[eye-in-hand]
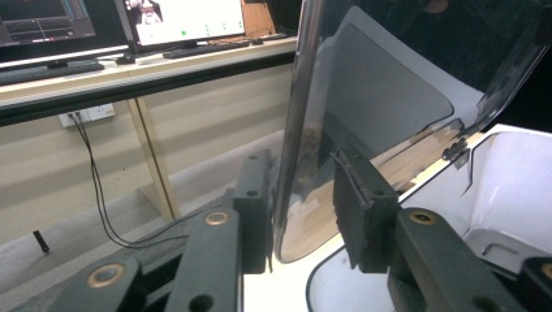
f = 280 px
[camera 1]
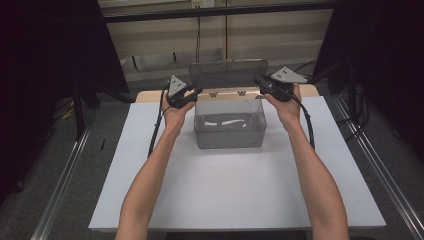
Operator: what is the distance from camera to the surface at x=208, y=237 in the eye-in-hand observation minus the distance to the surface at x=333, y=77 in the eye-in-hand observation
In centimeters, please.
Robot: -3.1 centimeters
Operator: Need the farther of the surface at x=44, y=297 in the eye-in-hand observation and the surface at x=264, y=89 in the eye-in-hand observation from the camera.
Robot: The surface at x=264, y=89 in the eye-in-hand observation
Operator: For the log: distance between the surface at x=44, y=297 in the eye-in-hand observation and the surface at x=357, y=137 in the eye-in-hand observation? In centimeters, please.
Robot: 143.3 centimeters
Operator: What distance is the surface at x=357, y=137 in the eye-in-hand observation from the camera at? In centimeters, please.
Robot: 12.1 centimeters
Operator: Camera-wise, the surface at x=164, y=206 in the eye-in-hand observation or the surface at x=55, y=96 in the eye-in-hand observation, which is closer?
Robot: The surface at x=55, y=96 in the eye-in-hand observation
